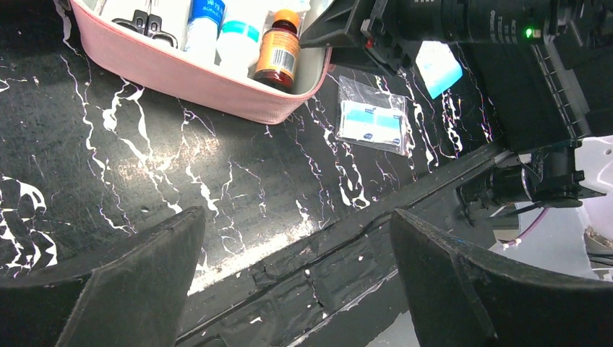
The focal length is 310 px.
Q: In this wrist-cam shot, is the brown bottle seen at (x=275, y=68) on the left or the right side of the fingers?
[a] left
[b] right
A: [a]
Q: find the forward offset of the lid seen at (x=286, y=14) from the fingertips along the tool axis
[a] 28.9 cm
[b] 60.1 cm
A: [a]
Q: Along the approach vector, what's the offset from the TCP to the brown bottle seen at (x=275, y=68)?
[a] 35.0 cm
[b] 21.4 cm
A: [b]
